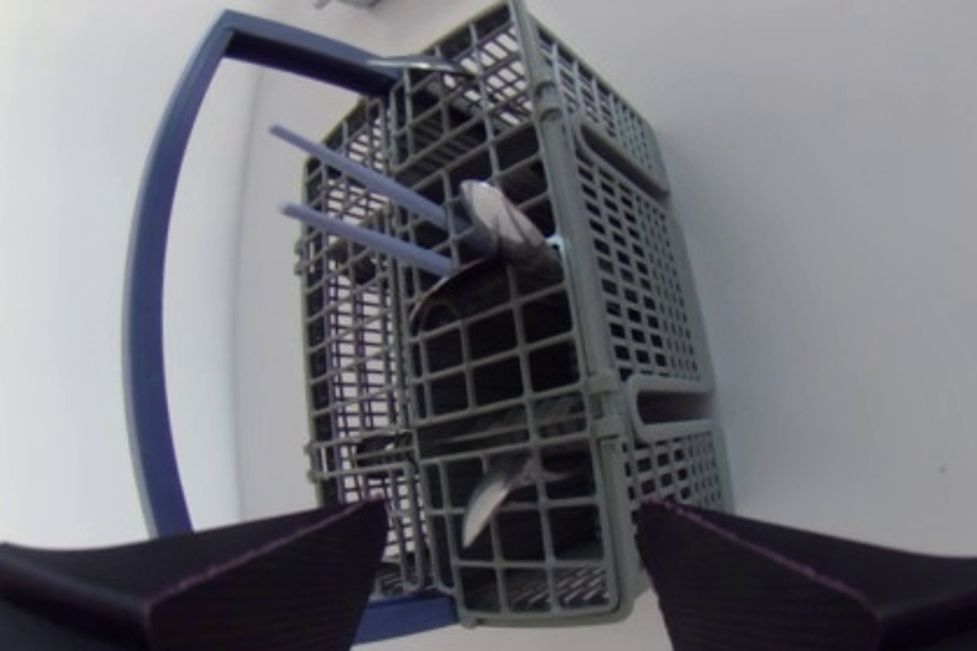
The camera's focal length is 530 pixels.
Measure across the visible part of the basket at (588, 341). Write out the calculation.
Real size ≈ 17.6 cm
Edge pixels: (305, 347), (693, 292)
Size in pixels = √((693 - 305)² + (347 - 292)²) = 392 px
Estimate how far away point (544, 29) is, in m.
0.176
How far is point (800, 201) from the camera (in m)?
0.207
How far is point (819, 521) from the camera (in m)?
0.199
